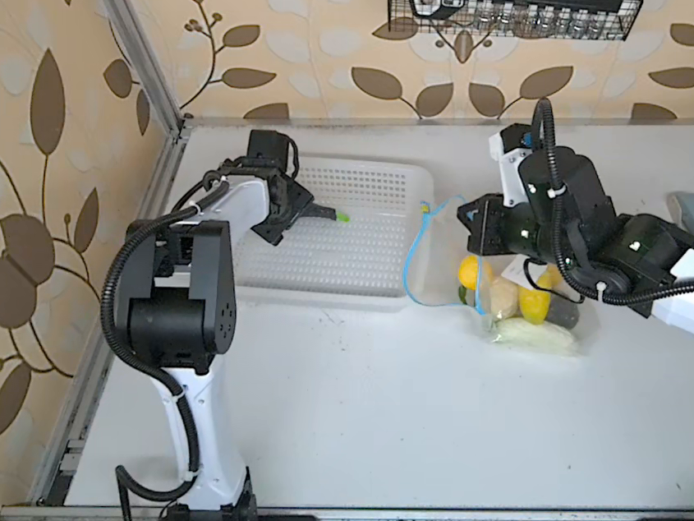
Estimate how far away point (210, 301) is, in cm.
54.9
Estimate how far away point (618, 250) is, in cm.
53.9
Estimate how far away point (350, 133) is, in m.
1.219
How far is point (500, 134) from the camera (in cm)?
68.7
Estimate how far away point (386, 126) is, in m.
1.235
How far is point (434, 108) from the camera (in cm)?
125.0
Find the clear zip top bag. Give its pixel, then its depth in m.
(521, 306), 0.889 m
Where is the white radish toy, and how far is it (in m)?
(549, 338), 0.892 m
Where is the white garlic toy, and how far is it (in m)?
(504, 301), 0.894 m
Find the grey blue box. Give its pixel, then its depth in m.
(690, 213), 1.024 m
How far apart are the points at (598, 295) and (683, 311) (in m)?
0.070
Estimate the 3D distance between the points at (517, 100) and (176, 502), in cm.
90.1
